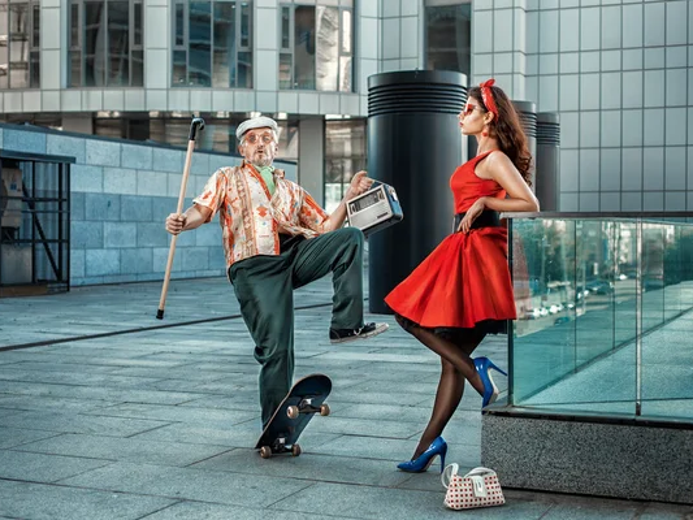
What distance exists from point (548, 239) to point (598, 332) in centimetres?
53

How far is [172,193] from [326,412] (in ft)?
67.0

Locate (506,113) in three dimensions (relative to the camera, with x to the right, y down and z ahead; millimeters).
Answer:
(820, -750, 5913)

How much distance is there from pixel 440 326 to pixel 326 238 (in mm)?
980

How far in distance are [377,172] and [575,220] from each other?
36.4 feet

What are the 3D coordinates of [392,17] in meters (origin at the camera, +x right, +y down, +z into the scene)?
(1.64, -8.72, 41.44)

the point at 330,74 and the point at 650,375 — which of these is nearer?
the point at 650,375

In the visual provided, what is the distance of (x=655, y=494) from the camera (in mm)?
5346

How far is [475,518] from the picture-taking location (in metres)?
5.05

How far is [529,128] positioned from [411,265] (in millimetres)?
6573

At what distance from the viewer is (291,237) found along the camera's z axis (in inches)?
258

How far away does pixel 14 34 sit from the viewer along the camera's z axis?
132ft

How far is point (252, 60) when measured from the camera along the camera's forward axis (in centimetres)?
3968

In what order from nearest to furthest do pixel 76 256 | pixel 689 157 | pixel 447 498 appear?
pixel 447 498 → pixel 76 256 → pixel 689 157

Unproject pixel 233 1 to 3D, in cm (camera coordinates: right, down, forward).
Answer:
(-386, -881, 3933)

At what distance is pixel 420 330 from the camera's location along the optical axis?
5.77 m

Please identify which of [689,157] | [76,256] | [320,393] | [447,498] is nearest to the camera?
[447,498]

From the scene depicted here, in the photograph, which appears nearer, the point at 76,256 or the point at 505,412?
the point at 505,412

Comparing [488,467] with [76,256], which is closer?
[488,467]

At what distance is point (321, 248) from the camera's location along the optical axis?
20.7ft

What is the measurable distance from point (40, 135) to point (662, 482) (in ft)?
58.9

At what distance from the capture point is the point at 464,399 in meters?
8.39

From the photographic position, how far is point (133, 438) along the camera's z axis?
272 inches
